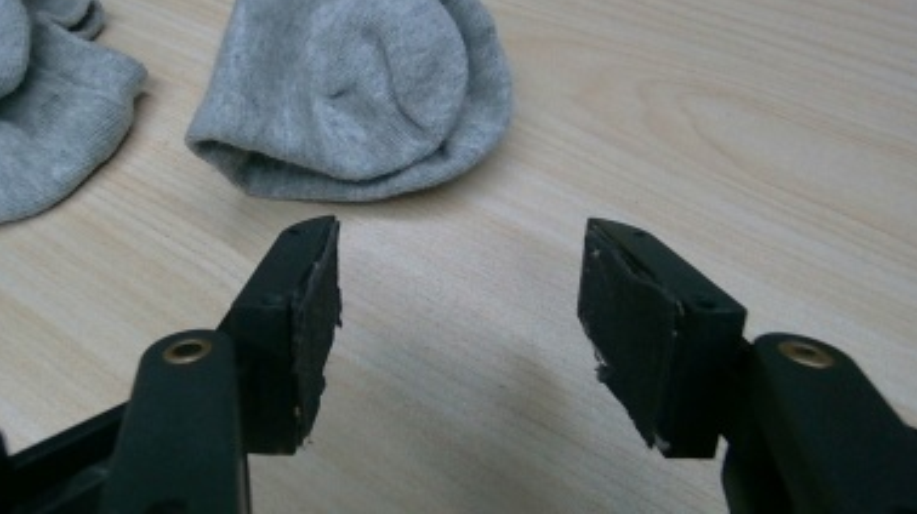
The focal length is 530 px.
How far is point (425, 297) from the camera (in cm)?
13.0
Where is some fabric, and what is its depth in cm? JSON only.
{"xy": [15, 93], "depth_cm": 15.6}
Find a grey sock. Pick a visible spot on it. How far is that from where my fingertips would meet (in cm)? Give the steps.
Where the fingertips would meet: pixel (455, 263), depth: about 11.2 cm
Grey sock: pixel (355, 107), depth: about 14.3 cm
Ahead = object depth - fingertip depth = 14.3 - 11.2 = 3.1 cm
Right of the fingertips: about -2.5 cm
Down from the fingertips: about -4.0 cm
Total distance = sqrt(ahead^2 + right^2 + down^2) = sqrt(3.1^2 + (-2.5)^2 + (-4.0)^2) = 5.6 cm
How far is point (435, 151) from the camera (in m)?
0.14
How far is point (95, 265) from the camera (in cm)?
13.4
